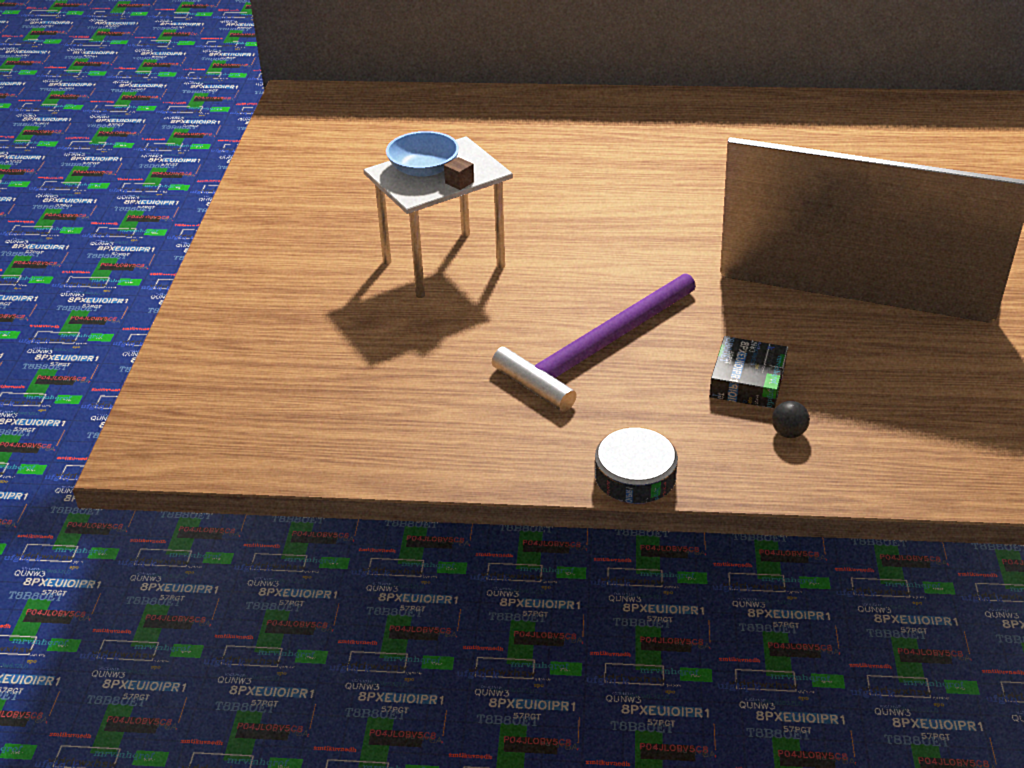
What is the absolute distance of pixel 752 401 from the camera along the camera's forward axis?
1.46 m

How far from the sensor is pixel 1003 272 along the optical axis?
1506 millimetres

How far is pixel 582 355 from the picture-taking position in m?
1.51

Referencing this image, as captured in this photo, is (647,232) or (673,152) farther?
(673,152)

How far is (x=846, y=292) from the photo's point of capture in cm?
160.6

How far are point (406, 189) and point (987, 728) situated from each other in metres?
1.11

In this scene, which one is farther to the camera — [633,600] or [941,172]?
[633,600]

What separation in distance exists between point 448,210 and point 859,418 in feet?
2.11

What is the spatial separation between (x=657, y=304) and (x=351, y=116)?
67.4 centimetres

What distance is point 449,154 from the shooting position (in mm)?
1616

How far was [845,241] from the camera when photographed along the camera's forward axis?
1.55 m

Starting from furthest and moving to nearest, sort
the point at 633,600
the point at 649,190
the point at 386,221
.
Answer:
the point at 633,600 > the point at 649,190 > the point at 386,221

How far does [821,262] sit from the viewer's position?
1583 millimetres

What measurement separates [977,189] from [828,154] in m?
0.16

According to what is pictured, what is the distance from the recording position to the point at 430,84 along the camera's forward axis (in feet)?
6.83

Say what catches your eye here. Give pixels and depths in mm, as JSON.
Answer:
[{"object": "can", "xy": [636, 466], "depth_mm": 1339}, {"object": "ball", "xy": [790, 419], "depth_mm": 1393}]

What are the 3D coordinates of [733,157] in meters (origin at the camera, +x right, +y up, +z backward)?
(0.254, 0.259, -1.510)

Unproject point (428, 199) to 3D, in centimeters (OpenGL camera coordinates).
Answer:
(-9.8, 21.8, -155.5)
